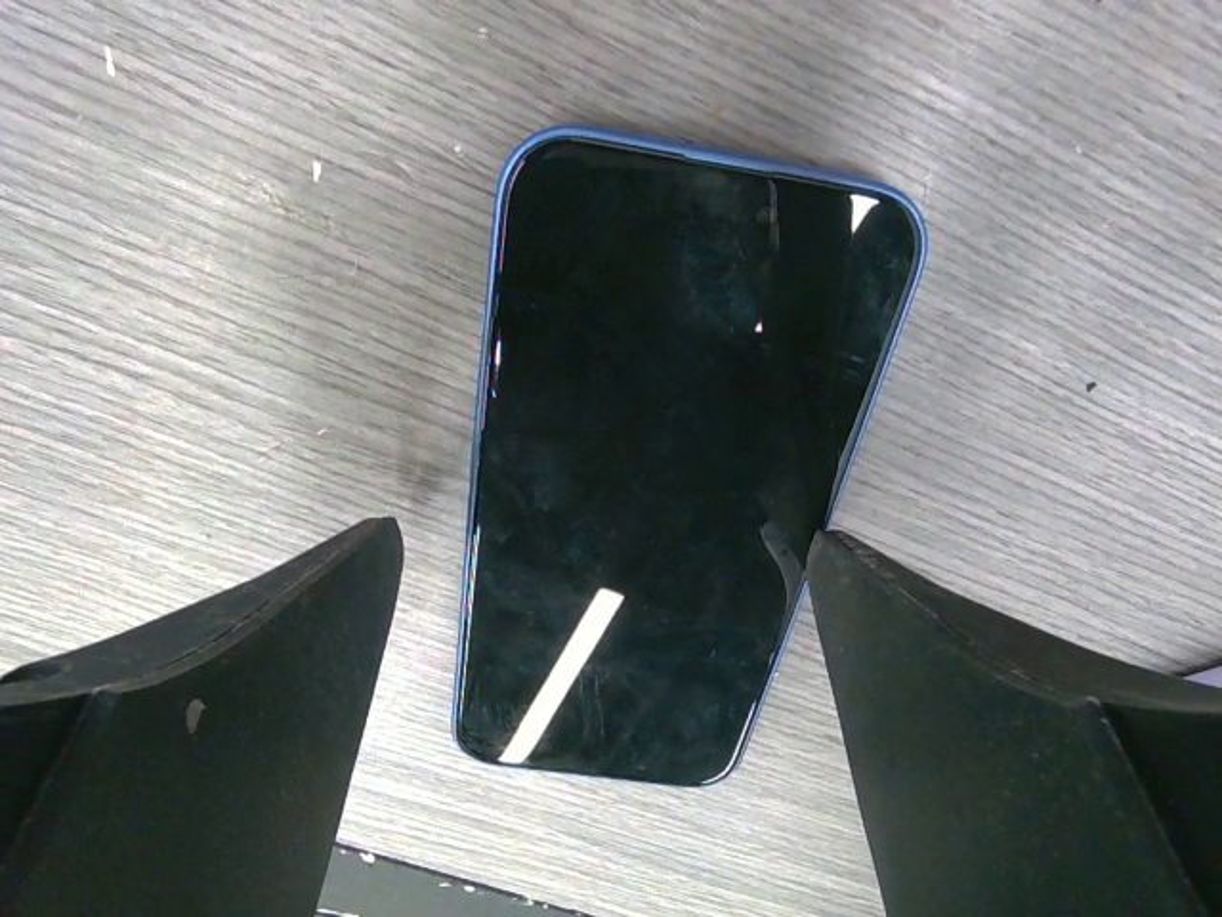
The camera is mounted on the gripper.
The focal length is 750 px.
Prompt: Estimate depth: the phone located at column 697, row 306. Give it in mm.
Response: approximately 130 millimetres

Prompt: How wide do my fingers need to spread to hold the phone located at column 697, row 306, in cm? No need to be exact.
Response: approximately 7 centimetres

